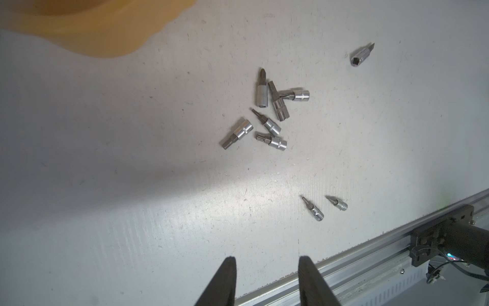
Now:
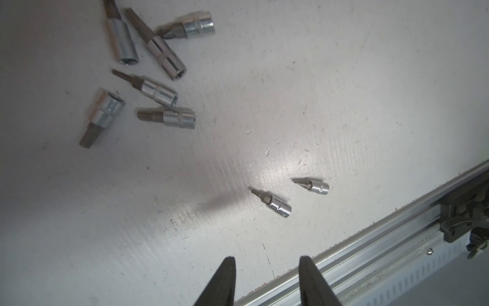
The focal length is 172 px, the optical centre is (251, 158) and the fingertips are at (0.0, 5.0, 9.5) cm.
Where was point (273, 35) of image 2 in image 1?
[332, 107]
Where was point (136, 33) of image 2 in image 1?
[270, 93]
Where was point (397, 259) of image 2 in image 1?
[380, 273]
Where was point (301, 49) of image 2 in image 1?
[345, 117]
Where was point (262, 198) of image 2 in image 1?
[307, 204]
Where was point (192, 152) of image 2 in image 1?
[275, 164]
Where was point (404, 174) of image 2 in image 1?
[390, 207]
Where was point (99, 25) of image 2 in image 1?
[252, 84]
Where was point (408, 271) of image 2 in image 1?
[387, 284]
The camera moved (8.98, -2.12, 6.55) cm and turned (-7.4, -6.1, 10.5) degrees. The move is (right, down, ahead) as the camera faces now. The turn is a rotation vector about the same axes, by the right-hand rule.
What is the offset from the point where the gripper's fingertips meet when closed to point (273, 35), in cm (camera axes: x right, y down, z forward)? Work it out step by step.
Match in image 1: (332, 107)
Lens distortion: small
Without the rotation = (332, 107) rotated by (7.4, 6.1, -10.5) degrees = (347, 60)
Disparity in x = 347 - 273 = 74 px
Pixels from centre = 347 - 251 = 96 px
Depth = (focal length * move right - pixels from centre * move ahead) / disparity = (172 * 8.98 - 96 * 6.55) / 74 = (1544.56 - 628.8) / 74 = 915.76 / 74 = 12.4 cm
Right of the camera ~ 1.5 cm
Down from the camera ~ -8.4 cm
From the fingertips = (right, down, depth) - fingertips = (1.5, -8.4, 12.4) - (0.0, 5.0, 9.5) = (1.5, -13.4, 2.9) cm
Is that point where the fingertips would close? no
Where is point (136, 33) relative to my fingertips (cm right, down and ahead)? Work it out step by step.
Match in image 1: (270, 93)
Lens distortion: small
Without the rotation = (270, 93) rotated by (7.4, 6.1, -10.5) degrees = (275, 61)
Disparity in x = 275 - 136 = 139 px
Pixels from centre = 275 - 251 = 24 px
Depth = (focal length * move right - pixels from centre * move ahead) / disparity = (172 * 8.98 - 24 * 6.55) / 139 = (1544.56 - 157.2) / 139 = 1387.36 / 139 = 10.0 cm
Right of the camera ~ -6.7 cm
Down from the camera ~ -6.8 cm
From the fingertips = (right, down, depth) - fingertips = (-6.7, -6.8, 10.0) - (0.0, 5.0, 9.5) = (-6.7, -11.8, 0.5) cm
Is that point where the fingertips would close? no
